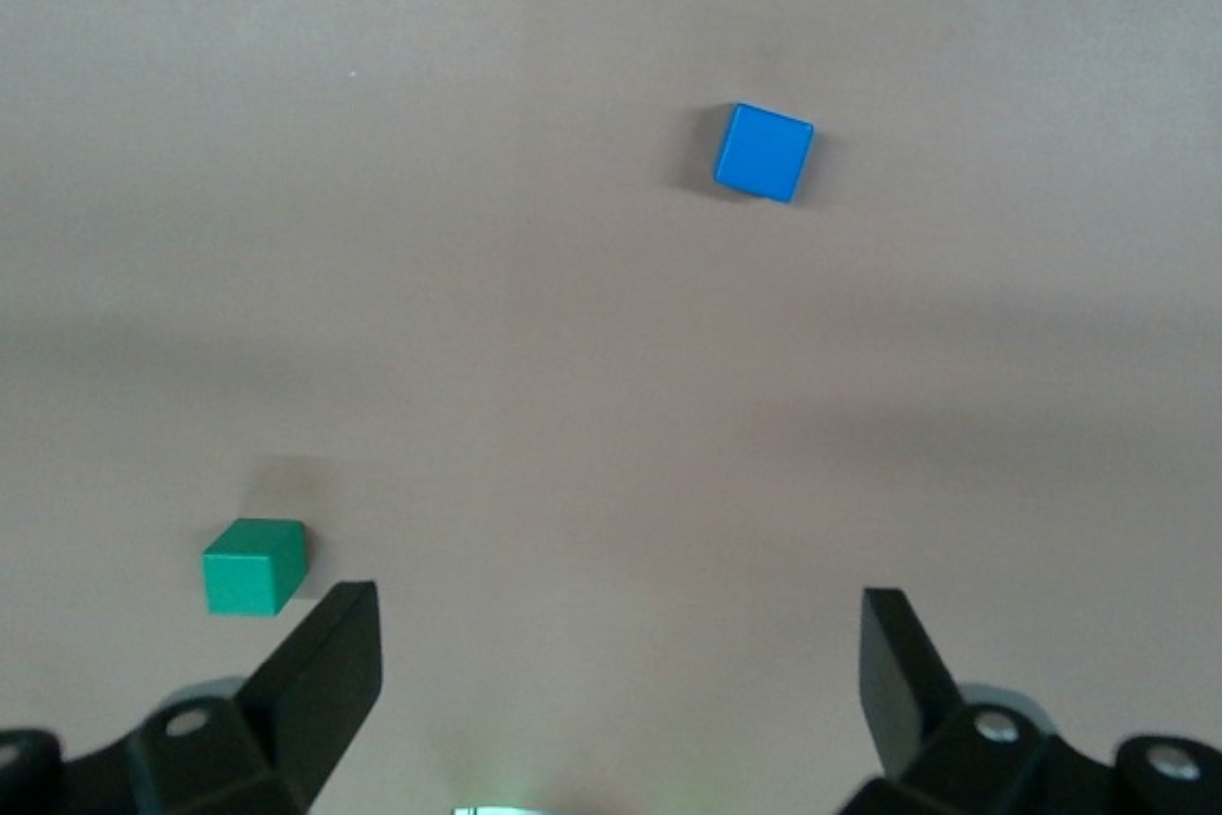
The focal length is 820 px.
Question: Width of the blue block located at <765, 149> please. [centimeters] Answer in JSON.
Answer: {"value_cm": 5.0}

